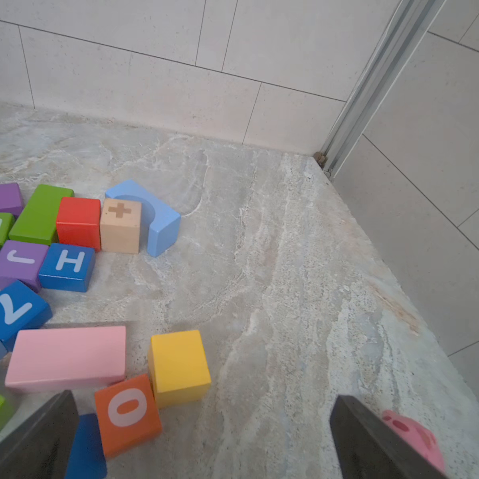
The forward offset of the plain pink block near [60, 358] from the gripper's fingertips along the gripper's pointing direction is 5 cm.
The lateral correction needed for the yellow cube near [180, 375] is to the left.
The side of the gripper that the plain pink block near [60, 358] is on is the left.
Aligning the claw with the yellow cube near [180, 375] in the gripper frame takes 1 cm left and 3 cm down.
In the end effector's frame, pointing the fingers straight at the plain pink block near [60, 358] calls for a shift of 8 cm left and 3 cm down.
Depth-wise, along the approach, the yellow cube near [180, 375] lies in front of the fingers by 4 cm.
